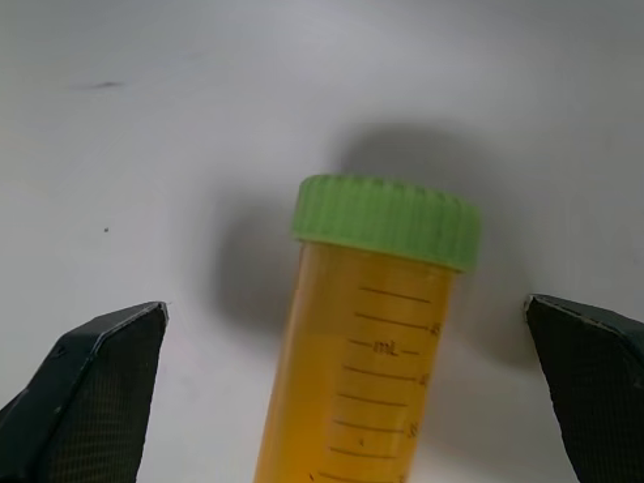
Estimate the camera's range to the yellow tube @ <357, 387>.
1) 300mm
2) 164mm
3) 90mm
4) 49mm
3) 90mm
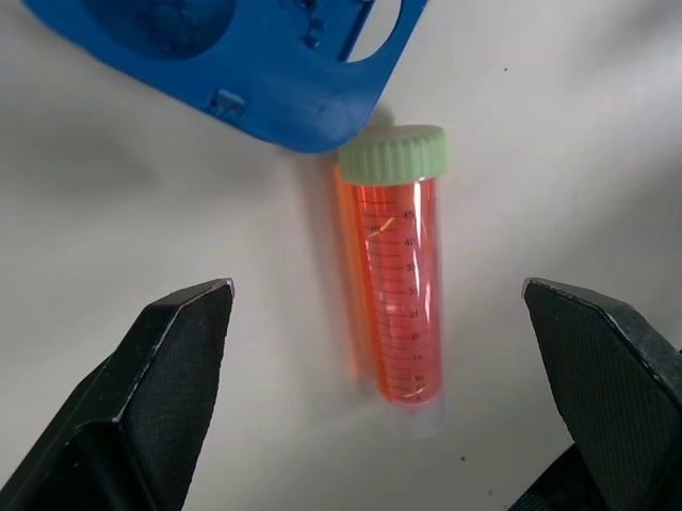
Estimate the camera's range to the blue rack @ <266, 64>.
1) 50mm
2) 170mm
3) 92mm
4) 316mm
3) 92mm
